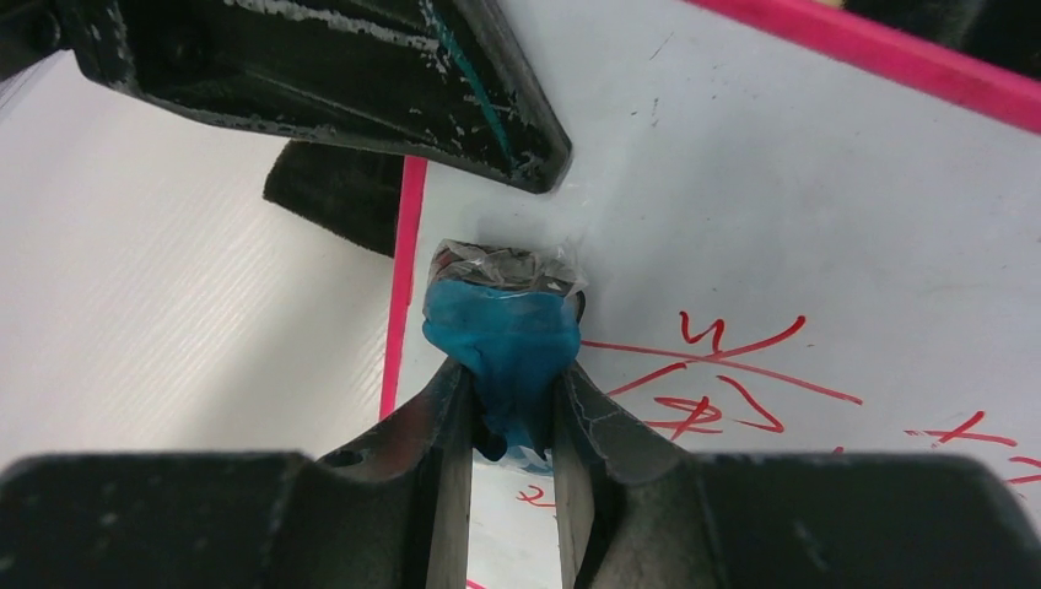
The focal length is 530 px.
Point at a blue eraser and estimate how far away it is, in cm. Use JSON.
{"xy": [502, 331], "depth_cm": 11.4}
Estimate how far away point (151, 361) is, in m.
0.322
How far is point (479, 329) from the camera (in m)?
0.115
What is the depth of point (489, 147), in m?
0.108
